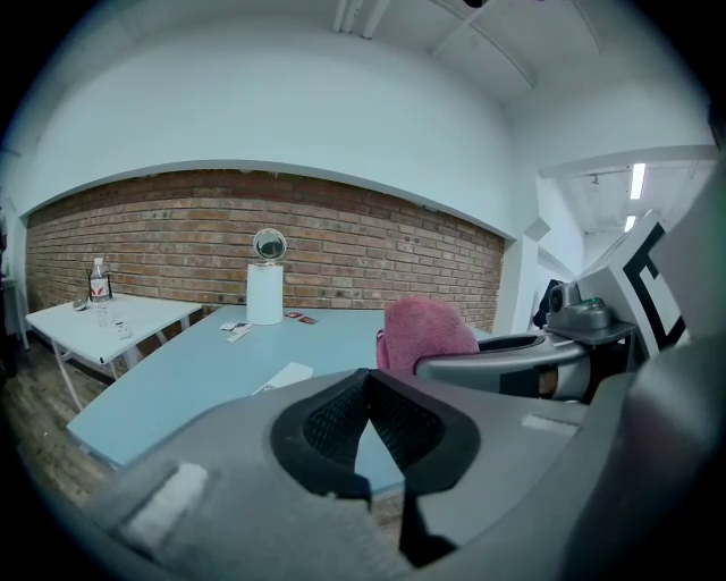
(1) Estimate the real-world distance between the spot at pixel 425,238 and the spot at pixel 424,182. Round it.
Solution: About 34cm
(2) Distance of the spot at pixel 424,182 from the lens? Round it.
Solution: About 84cm
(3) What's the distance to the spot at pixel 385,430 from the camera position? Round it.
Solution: About 8cm
